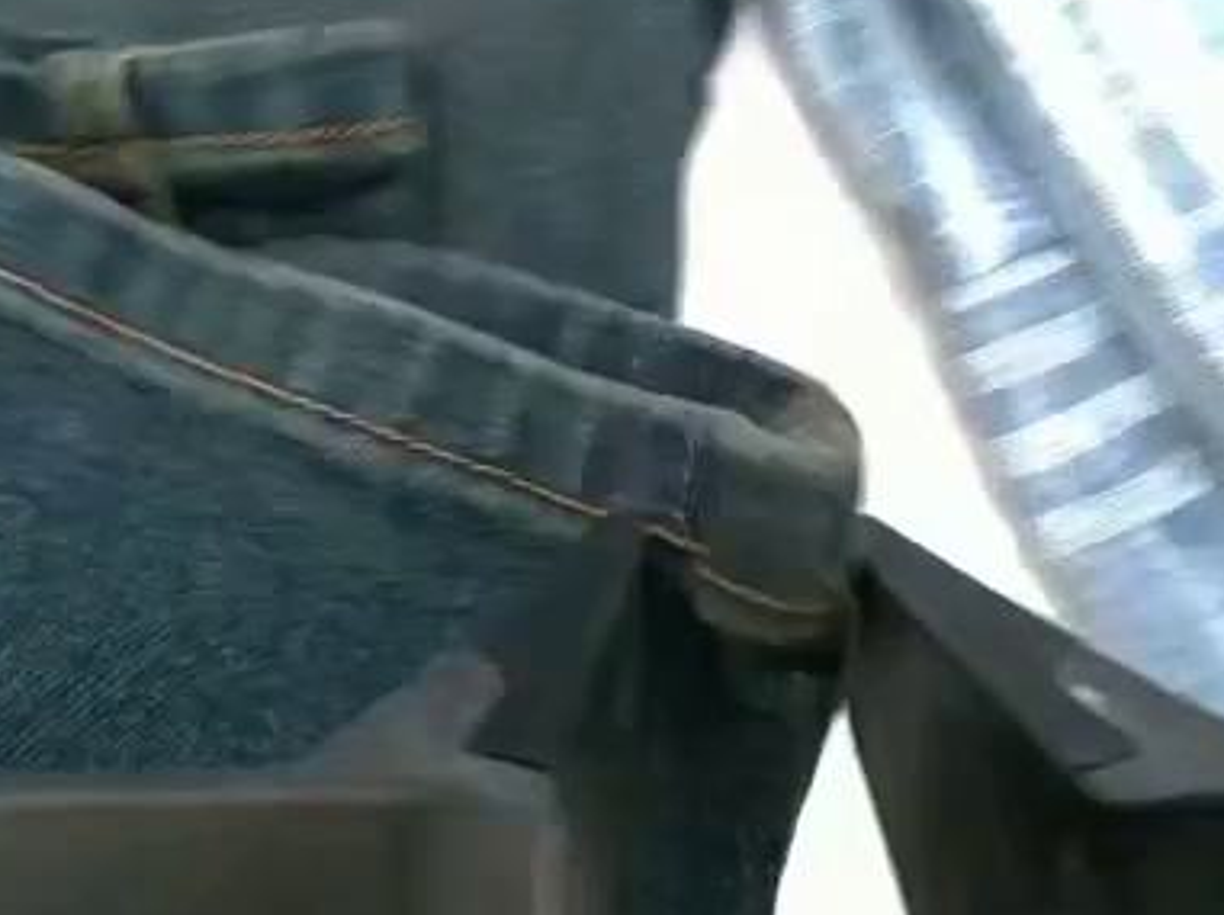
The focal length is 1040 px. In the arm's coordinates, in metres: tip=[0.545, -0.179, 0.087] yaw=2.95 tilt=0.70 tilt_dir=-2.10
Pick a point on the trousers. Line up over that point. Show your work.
Trousers: pixel (727, 553)
Spot straight below the gripper: (738, 567)
Gap right in the picture ≈ -0.005 m
Gap up in the picture ≈ 0.000 m
Picture right, in the arm's axes = (cos(yaw), sin(yaw)) = (cos(2.95), sin(2.95)) = (-0.982, 0.190)
Picture up, in the arm's axes = (-sin(yaw), cos(yaw)) = (-0.190, -0.982)
Move = gap right × picture right + gap up × picture up = -0.005 × (-0.982, 0.190) + 0.000 × (-0.190, -0.982) = (0.005, -0.001) m
Target = tip + move = (0.545, -0.179) + (0.005, -0.001) = (0.550, -0.180) m
Length of the move = √(0.005² + (-0.001)²) = 0.005 m
Lined up before moving (within 0.02 m)? 0.005 < 0.02, so yes
